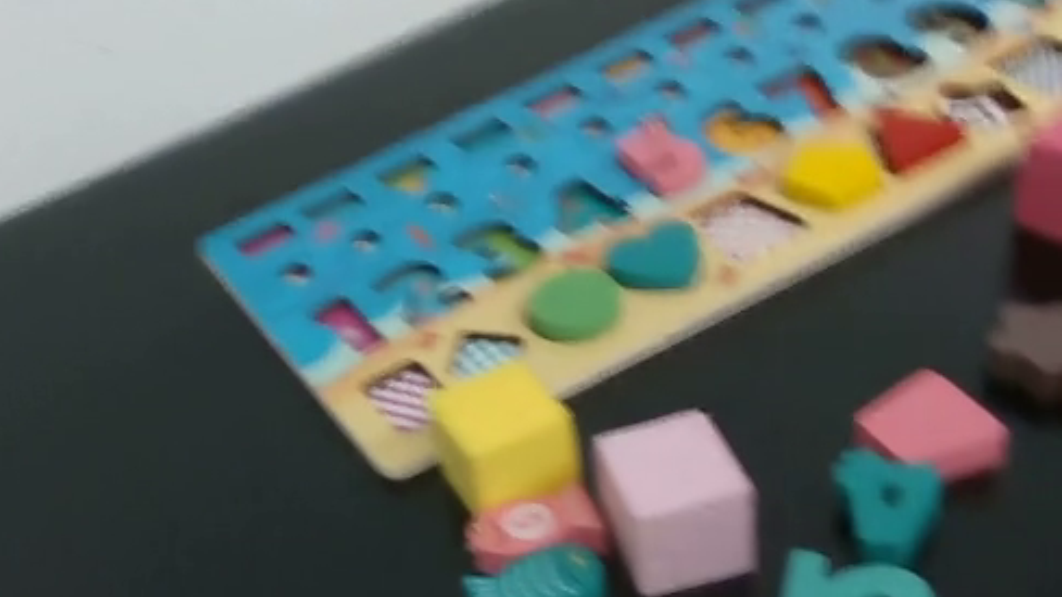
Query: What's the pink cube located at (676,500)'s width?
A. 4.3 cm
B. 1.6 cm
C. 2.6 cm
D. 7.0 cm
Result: A
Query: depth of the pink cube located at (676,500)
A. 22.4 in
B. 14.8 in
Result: B
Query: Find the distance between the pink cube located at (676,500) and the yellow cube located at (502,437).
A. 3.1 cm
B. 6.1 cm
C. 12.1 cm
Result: B
